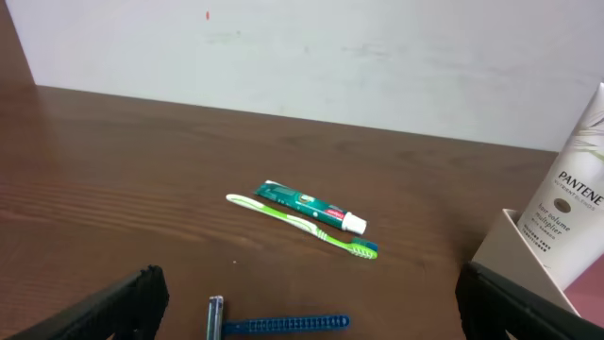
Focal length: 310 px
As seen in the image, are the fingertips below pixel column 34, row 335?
no
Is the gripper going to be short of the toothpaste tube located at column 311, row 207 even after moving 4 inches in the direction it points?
yes
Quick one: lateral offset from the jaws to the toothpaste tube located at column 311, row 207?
right 0.3 inches
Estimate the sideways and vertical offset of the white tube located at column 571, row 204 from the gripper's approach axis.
right 7.9 inches, then down 2.0 inches
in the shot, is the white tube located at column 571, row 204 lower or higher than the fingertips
higher
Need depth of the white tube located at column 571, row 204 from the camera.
9.0 inches
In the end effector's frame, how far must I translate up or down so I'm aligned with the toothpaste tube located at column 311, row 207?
down 4.9 inches
